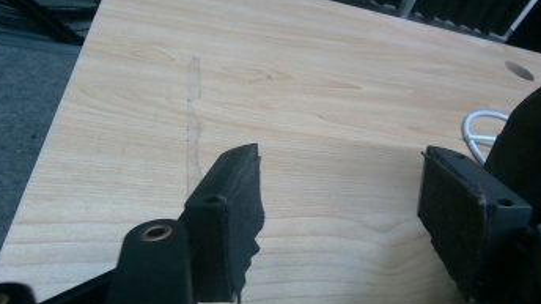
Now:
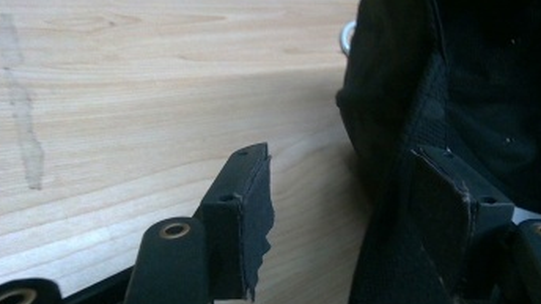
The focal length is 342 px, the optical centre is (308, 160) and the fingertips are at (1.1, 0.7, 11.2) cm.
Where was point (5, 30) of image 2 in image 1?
[193, 70]
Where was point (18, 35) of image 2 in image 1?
[200, 75]
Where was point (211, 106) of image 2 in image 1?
[339, 166]
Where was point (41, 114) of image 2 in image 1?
[206, 143]
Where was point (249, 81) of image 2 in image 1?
[374, 150]
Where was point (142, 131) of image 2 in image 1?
[279, 176]
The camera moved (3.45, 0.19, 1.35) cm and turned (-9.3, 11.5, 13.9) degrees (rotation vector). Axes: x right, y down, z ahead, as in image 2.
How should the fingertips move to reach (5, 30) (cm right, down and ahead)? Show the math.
Match in image 1: (193, 70)
Lens distortion: small
Corrected for the turn = (193, 70) rotated by (9.3, -11.5, -13.9) degrees = (72, 40)
Parallax in x = 72 - 5 = 67 px
Pixels from centre = 72 - 308 = -236 px
Depth = (focal length · move right - pixels from centre · move ahead) / parallax = (342 · 3.45 - (-236) · 1.35) / 67 = (1179.9 - (-318.6)) / 67 = 1498.5 / 67 = 22.4 cm
Right of the camera ≈ -20.0 cm
Down from the camera ≈ -8.6 cm
From the fingertips = (right, down, depth) - fingertips = (-20.0, -8.6, 22.4) - (1.1, 0.7, 11.2) = (-21.1, -9.3, 11.2) cm
Between the fingers? no
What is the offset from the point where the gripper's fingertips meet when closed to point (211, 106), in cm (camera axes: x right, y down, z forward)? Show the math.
Match in image 1: (339, 166)
Lens distortion: small
Corrected for the turn = (339, 166) rotated by (9.3, -11.5, -13.9) degrees = (264, 111)
Parallax in x = 264 - 211 = 53 px
Pixels from centre = 264 - 308 = -44 px
Depth = (focal length · move right - pixels from centre · move ahead) / parallax = (342 · 3.45 - (-44) · 1.35) / 53 = (1179.9 - (-59.4)) / 53 = 1239.3 / 53 = 23.4 cm
Right of the camera = (x - centre x) · depth / focal length = (211 - 308) · 23.4 / 342 = -6.6 cm
Down from the camera = (y - centre y) · depth / focal length = (106 - 160) · 23.4 / 342 = -3.7 cm
From the fingertips = (right, down, depth) - fingertips = (-6.6, -3.7, 23.4) - (1.1, 0.7, 11.2) = (-7.7, -4.4, 12.2) cm
Between the fingers? no
